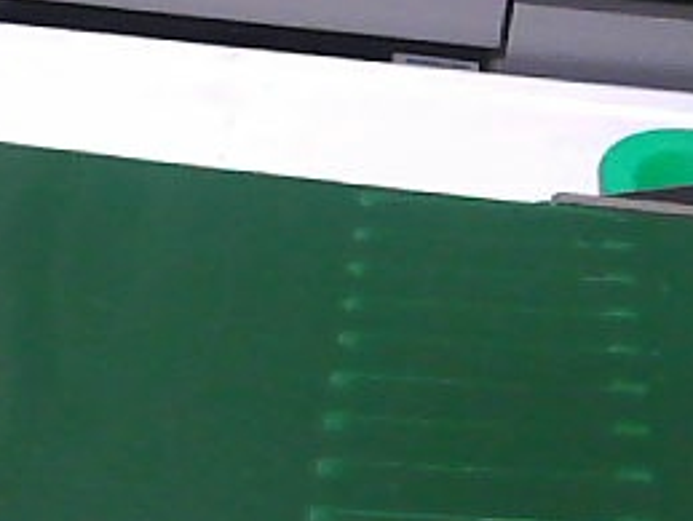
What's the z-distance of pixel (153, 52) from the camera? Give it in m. It's about 0.58 m away.
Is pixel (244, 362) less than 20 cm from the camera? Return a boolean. False
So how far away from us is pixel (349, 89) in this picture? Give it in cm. About 56 cm.
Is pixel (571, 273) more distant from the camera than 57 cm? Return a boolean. False
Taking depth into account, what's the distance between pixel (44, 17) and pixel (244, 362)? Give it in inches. Roughly 12 in.
